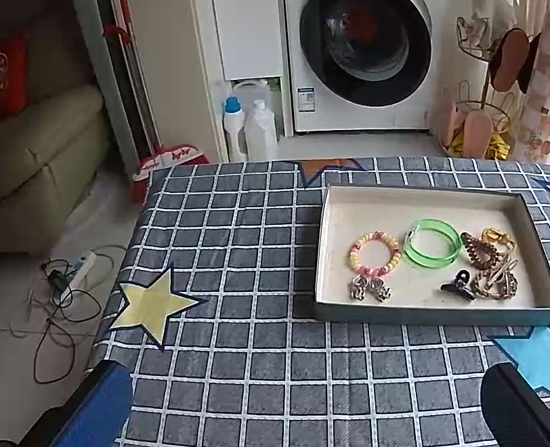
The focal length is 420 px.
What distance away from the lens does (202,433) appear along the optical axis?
37.7 centimetres

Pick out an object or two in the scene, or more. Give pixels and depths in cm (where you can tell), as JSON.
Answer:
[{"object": "green bangle", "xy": [433, 244]}, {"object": "small black clip", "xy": [458, 287], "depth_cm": 45.6}, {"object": "beige chain", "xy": [495, 284]}, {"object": "brown chain bracelet", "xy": [478, 250]}, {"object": "cloth", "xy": [273, 391], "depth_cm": 40.7}, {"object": "shallow grey tray", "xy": [436, 313], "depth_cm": 42.1}]

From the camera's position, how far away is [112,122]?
4.698 ft

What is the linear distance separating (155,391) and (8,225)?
107.4cm

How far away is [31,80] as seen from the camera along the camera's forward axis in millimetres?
1402

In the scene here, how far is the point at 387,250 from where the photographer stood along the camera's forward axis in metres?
0.53

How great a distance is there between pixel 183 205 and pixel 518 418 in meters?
0.60

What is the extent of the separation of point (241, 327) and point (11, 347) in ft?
3.57

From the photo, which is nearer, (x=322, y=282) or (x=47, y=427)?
(x=47, y=427)

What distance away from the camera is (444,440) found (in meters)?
0.34

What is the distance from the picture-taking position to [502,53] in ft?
3.81

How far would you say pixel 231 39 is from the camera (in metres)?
1.51

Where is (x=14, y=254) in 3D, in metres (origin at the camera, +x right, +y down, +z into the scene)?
(-1.035, 0.108, 1.423)

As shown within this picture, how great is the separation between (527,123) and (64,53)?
1.66 metres

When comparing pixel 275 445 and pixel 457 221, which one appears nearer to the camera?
pixel 275 445

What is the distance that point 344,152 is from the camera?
5.512 ft

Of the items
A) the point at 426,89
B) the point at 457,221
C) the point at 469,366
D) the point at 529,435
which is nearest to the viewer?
the point at 529,435

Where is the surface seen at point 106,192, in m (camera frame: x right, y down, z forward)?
(-0.704, -0.132, 1.639)
